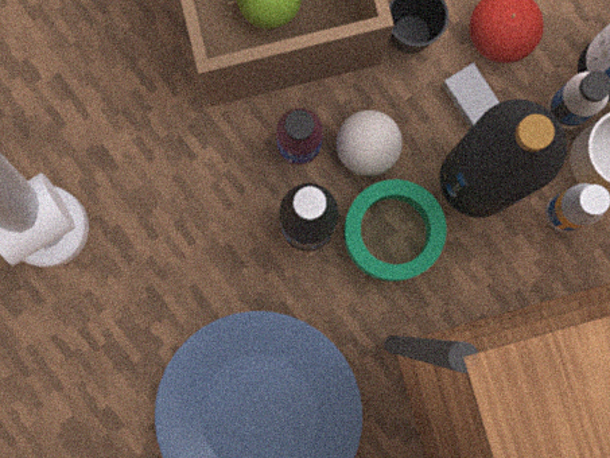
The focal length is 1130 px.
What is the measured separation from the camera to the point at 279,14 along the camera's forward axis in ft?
4.05

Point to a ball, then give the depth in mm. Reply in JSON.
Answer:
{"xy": [369, 143], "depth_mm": 1214}

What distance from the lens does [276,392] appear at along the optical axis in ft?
4.12

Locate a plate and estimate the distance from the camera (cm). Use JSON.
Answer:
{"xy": [259, 416], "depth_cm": 125.5}

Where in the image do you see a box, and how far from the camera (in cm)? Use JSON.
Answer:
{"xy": [470, 93], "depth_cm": 126.8}

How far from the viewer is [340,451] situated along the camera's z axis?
124.1 cm

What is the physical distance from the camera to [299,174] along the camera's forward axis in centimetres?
128.3

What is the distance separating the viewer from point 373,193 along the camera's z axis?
48.54 inches

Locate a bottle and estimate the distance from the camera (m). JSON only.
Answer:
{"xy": [577, 206], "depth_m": 1.168}

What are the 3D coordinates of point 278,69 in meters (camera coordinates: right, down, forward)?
(-0.028, -0.168, 1.188)

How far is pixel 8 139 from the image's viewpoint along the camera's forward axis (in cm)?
128.4

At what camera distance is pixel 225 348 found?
1.26 meters

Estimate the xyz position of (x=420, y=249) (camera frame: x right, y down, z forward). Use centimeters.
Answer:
(13.0, 2.3, 127.6)

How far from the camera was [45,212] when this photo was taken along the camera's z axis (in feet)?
3.73
